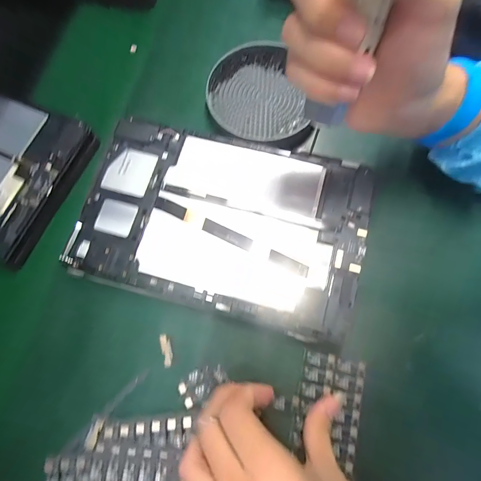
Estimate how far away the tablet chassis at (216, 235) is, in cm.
28.2
